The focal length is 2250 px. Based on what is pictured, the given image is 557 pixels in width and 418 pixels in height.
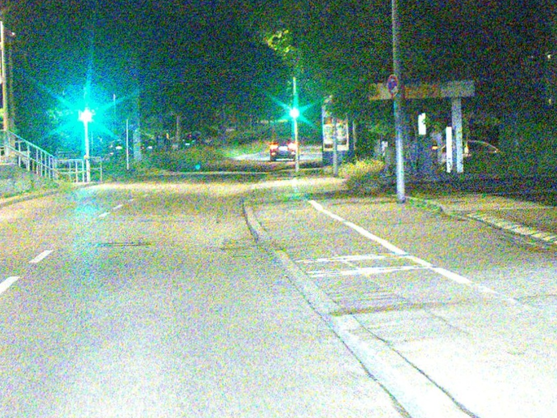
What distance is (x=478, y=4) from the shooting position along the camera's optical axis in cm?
6199

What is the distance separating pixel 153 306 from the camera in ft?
68.6

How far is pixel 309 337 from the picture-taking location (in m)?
17.2

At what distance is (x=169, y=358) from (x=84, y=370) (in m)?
0.92

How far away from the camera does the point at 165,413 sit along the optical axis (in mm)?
12402

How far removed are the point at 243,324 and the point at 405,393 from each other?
19.4ft

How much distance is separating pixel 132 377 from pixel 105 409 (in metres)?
1.73

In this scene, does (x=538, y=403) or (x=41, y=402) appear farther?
(x=41, y=402)

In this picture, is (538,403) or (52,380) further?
(52,380)

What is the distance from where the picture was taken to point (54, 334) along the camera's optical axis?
17.8 m

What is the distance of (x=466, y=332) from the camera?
52.1 ft

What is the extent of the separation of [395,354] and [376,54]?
4764 centimetres

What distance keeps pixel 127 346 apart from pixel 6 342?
1.16m

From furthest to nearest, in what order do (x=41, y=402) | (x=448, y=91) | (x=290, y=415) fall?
(x=448, y=91)
(x=41, y=402)
(x=290, y=415)

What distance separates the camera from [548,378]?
492 inches

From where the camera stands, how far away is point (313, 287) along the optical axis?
22.5 m

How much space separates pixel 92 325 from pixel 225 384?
506cm

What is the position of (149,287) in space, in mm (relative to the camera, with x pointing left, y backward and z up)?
(1343, -23389, -814)

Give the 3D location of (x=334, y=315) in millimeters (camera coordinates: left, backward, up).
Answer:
(-471, -18877, -890)

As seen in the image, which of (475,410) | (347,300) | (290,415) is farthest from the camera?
(347,300)

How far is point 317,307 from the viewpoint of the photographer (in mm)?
20247

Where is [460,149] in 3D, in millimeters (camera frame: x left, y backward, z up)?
(-5619, -69774, 1816)
